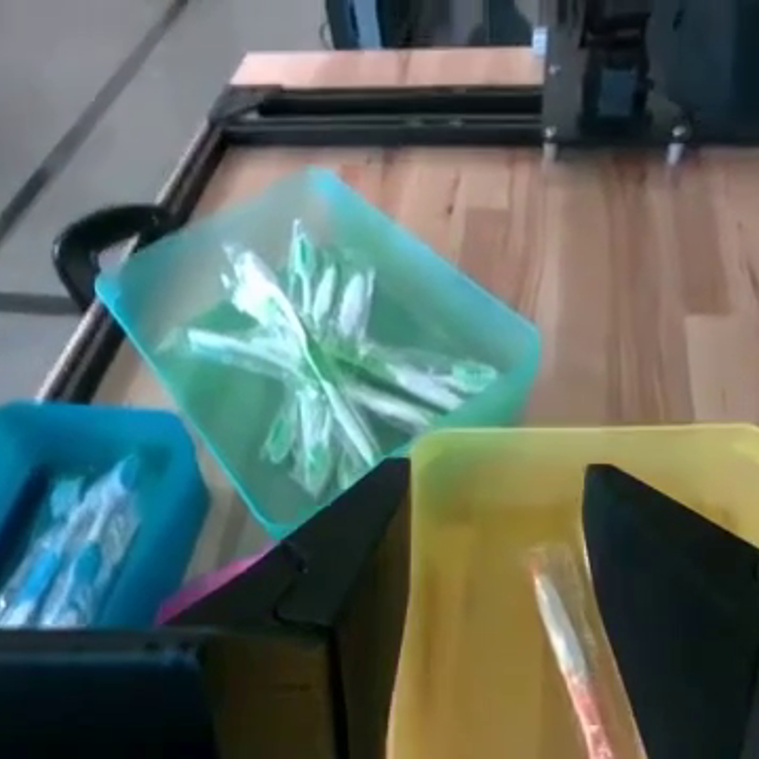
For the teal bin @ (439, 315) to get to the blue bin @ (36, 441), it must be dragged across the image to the left.
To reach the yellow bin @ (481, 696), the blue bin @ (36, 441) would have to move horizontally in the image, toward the right.
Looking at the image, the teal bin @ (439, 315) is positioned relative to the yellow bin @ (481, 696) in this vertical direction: up.
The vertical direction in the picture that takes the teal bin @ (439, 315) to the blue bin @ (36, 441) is down.
